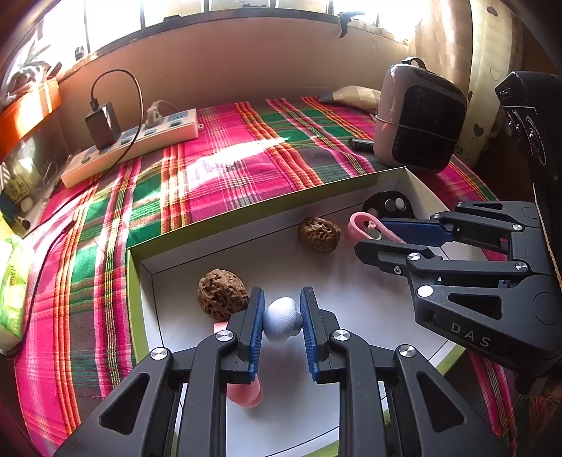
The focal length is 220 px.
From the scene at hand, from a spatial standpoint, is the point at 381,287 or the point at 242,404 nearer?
the point at 242,404

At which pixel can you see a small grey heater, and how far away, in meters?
(418, 116), 0.168 meters

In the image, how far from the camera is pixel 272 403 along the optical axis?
9.6 centimetres

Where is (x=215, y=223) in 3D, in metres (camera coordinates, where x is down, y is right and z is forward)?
(-0.010, -0.042, 0.134)

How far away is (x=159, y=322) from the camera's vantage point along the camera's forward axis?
0.120 m

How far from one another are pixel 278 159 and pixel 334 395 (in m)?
0.227

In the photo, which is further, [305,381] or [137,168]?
[137,168]

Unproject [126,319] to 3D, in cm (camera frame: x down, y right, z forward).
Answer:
(5.9, -11.2, 12.0)

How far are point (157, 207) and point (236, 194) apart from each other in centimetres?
7.9

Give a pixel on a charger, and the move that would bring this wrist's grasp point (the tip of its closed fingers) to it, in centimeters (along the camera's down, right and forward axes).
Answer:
(130, 144), offset (-16.7, -21.1, 9.8)

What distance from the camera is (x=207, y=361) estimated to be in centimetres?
6.4

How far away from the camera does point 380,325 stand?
12.5cm

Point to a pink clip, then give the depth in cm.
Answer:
(365, 227), 15.1 cm

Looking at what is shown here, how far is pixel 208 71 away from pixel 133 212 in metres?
0.361

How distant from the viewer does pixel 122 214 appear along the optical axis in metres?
0.180

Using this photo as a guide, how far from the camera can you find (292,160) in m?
0.233

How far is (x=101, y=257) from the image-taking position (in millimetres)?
149

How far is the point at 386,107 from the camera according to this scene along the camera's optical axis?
18.1 centimetres

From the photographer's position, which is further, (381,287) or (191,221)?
(191,221)

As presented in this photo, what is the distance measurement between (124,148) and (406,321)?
379 millimetres
